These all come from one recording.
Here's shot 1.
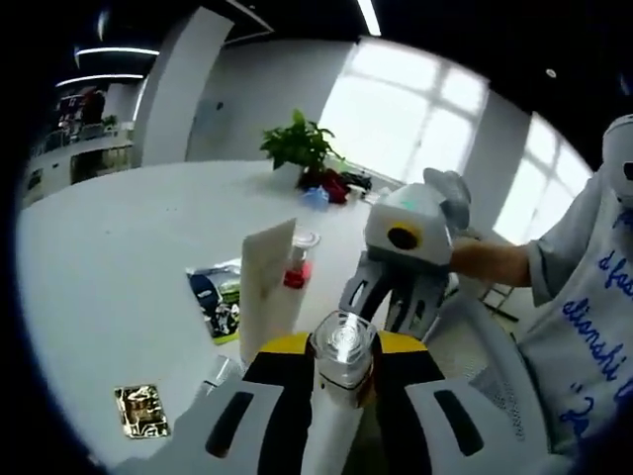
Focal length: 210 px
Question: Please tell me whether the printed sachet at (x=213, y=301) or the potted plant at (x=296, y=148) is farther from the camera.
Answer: the potted plant

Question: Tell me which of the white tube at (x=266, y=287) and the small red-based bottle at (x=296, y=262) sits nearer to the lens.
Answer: the white tube

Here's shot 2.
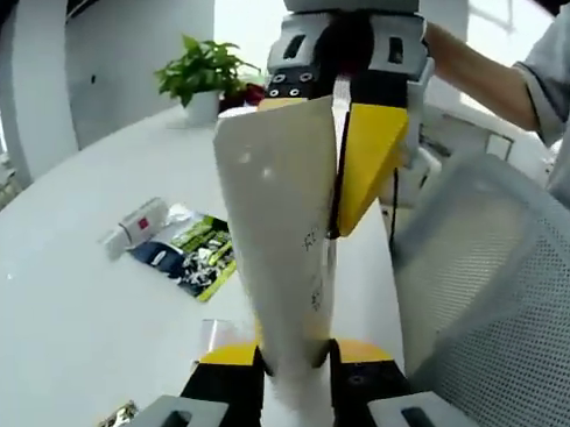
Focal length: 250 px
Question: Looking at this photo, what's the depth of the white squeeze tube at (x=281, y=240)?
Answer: 6.7 cm

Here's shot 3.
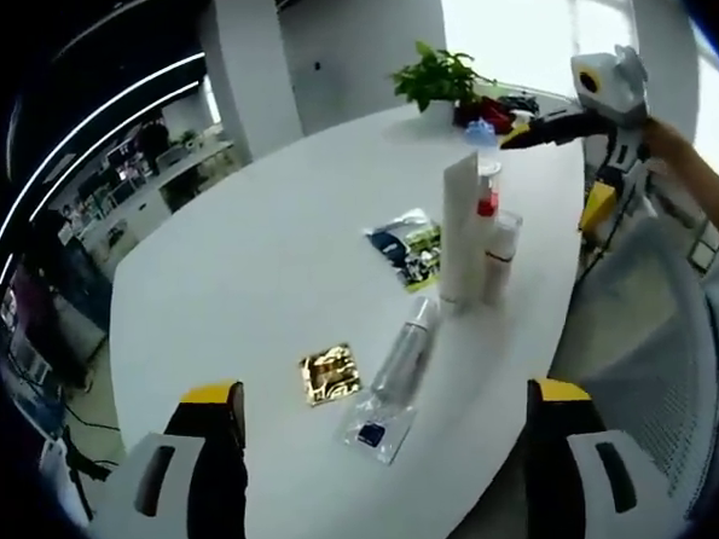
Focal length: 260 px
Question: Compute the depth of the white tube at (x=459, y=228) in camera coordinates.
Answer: 20.0 cm

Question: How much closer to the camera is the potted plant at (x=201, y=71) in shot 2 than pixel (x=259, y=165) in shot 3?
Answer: 19.4 cm

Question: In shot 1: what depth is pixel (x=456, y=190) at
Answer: 13.8 cm

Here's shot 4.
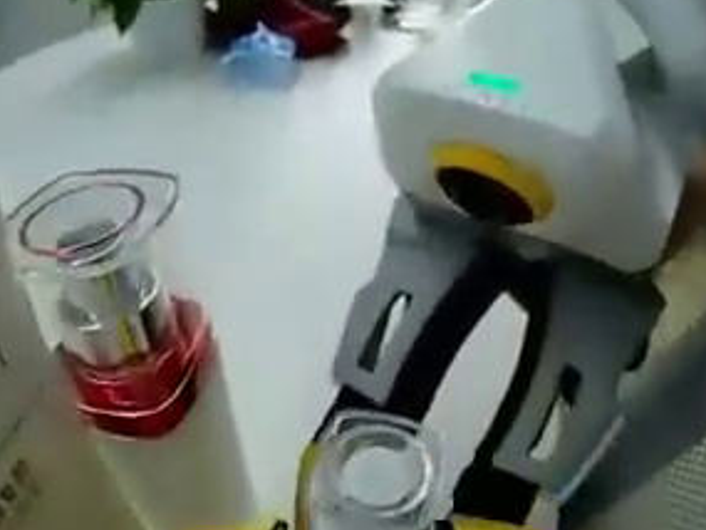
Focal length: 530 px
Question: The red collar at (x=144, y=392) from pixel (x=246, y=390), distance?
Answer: 16.8 cm

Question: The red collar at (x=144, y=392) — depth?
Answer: 10.6 cm

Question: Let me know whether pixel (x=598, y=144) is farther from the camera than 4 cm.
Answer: yes

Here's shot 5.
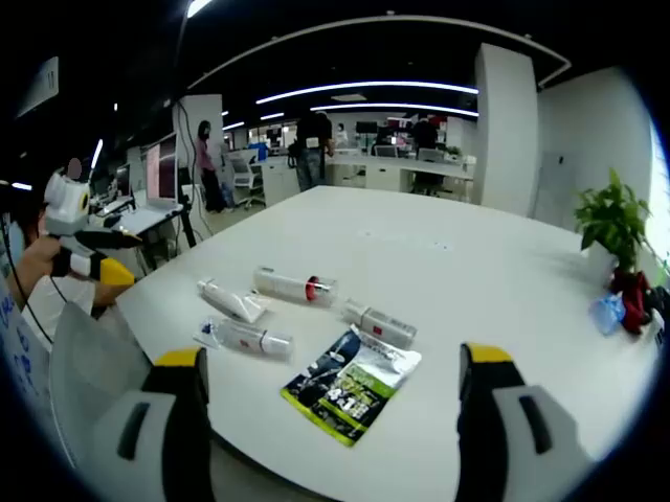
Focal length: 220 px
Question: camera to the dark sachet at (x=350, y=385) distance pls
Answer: 23.3 cm

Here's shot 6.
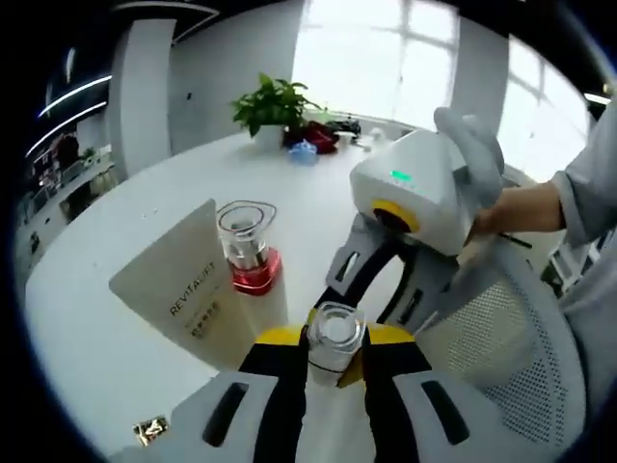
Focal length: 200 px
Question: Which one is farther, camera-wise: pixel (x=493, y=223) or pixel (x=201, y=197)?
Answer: pixel (x=201, y=197)

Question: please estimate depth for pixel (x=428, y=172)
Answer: 7.9 cm

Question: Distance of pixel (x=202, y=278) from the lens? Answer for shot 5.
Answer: 45.3 cm

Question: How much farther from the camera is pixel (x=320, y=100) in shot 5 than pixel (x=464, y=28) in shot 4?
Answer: 464.6 cm

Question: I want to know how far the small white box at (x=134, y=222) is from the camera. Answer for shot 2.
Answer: 29.4 cm

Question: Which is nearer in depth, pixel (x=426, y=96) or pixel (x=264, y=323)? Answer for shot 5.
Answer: pixel (x=264, y=323)

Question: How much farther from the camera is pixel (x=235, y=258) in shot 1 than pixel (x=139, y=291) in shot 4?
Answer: 27.6 cm

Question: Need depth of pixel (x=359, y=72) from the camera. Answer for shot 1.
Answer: 183.1 cm

